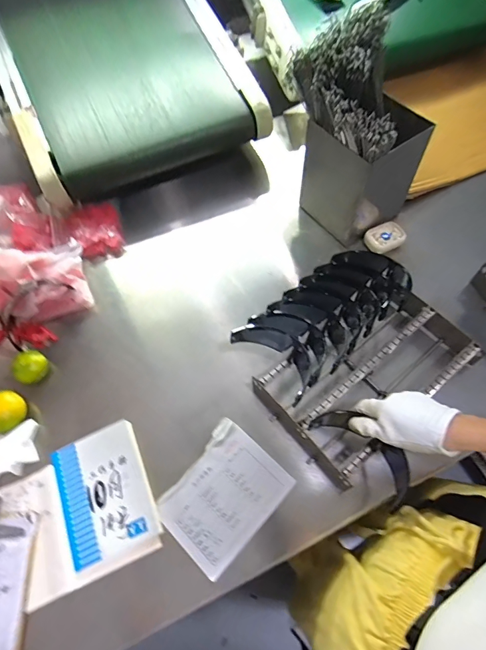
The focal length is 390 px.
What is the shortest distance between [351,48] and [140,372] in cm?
59.0

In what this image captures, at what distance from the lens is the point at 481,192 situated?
932 millimetres

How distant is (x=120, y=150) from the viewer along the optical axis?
30.59 inches

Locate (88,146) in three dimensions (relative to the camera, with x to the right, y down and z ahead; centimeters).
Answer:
(-30.3, -34.9, 77.0)

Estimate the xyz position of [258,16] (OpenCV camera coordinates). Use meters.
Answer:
(0.037, -0.741, 0.948)

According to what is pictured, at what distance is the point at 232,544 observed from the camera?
21.24 inches

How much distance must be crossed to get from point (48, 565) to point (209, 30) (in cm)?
107.0

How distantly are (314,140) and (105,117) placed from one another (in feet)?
1.400

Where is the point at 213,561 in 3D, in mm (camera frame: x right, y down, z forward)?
(-41, 326, 530)

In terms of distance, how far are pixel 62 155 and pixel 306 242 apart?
1.669ft

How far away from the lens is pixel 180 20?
908mm

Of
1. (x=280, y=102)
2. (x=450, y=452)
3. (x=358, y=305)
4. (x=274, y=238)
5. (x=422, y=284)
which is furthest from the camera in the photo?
(x=422, y=284)

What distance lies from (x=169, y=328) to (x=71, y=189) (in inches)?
13.84

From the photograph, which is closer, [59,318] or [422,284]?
[59,318]

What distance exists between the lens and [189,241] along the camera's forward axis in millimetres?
787

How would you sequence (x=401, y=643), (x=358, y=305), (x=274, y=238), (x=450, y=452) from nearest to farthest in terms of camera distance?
1. (x=401, y=643)
2. (x=450, y=452)
3. (x=358, y=305)
4. (x=274, y=238)

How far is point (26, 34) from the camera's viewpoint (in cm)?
86.3

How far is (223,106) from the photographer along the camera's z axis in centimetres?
82.7

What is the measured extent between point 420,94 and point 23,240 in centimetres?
113.3

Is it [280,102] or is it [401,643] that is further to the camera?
[280,102]

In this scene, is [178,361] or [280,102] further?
[280,102]

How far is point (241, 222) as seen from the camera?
805 millimetres

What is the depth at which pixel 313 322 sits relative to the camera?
2.049 ft
